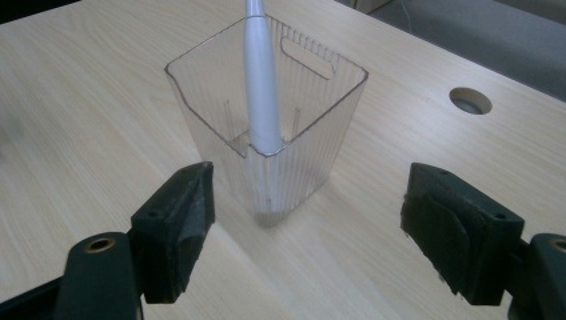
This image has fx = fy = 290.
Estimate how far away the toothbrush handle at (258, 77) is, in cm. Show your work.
Real size ≈ 2.3 cm
Opposite edges: (244, 79), (275, 76)
Apparent size = √((275 − 244)² + (79 − 76)²) = 31 px
Depth = focal length × real size / apparent size = 290 × 2.3 / 31 = 21.5 cm
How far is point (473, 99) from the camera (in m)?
0.371
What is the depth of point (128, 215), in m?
0.246
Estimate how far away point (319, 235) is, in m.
0.242
